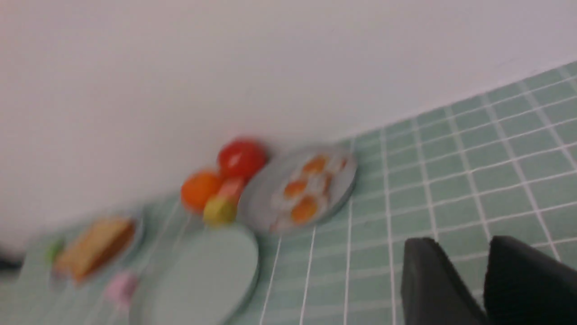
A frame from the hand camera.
I want to know how far the surface at (364, 216) is from the camera.
(A) 19.1 in (B) 145.2 in (C) 73.9 in (D) 37.6 in
(A) 19.1 in
So is the surface at (560, 215) further from the camera than 6 in, would you say?
(A) Yes (B) No
(A) Yes
What's the camera's distance to the surface at (368, 275)?
(A) 30.9 in (B) 58.0 in (C) 16.5 in
(C) 16.5 in
Which object lies further away from the lens, the surface at (74, 268) or the surface at (47, 269)?
(A) the surface at (74, 268) (B) the surface at (47, 269)
(B) the surface at (47, 269)
Is the surface at (168, 114) at less than 30 in from the camera?
(A) No (B) Yes
(B) Yes
Please report the distance between the lens and the surface at (292, 26).
(A) 33.5 in (B) 21.2 in
(B) 21.2 in
The surface at (47, 269) from the surface at (560, 215), distance?
(A) 66.1 in (B) 17.1 in (C) 33.7 in (D) 8.7 in
(C) 33.7 in
